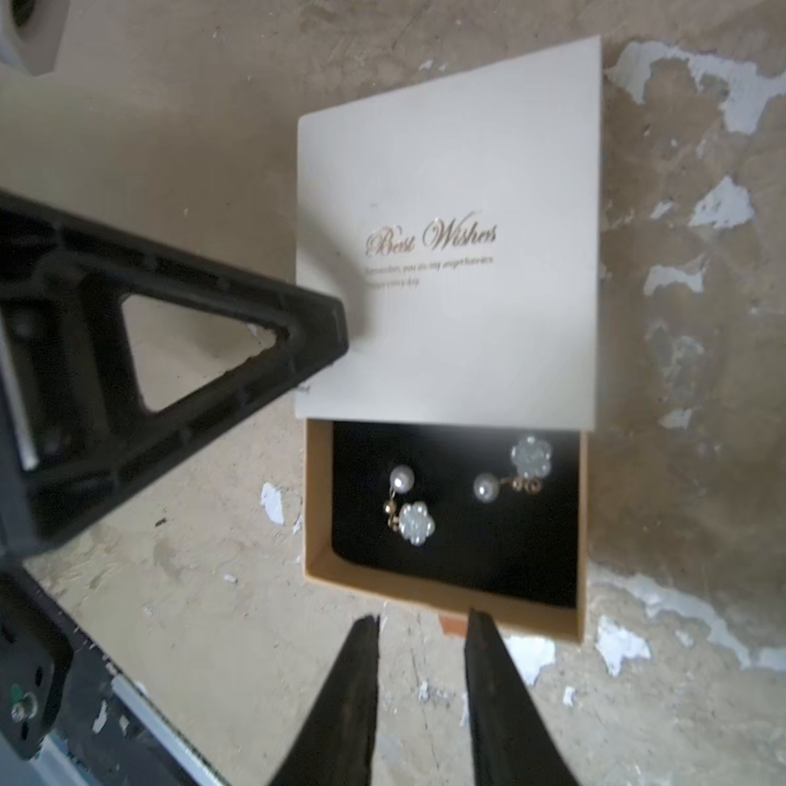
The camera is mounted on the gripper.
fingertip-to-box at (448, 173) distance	11.1 cm.
